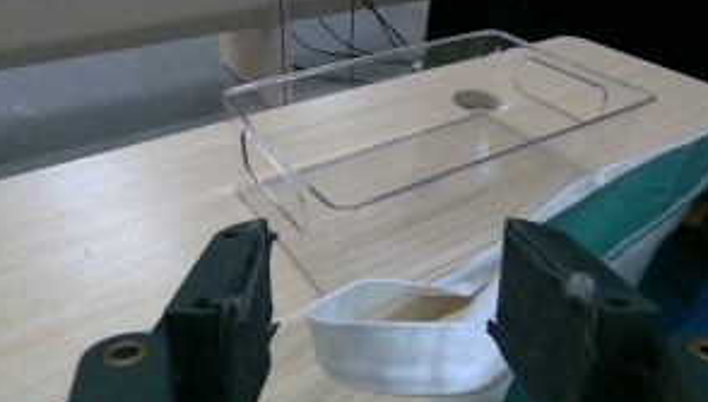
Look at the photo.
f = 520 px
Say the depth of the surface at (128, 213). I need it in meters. 0.367 m
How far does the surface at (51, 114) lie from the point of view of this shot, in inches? 70.0 in
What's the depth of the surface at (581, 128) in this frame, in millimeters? 337 mm
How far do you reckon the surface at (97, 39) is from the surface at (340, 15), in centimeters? 93.1 cm
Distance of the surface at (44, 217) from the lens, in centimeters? 35.8 cm
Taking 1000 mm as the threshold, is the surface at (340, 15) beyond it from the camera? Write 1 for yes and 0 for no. 1
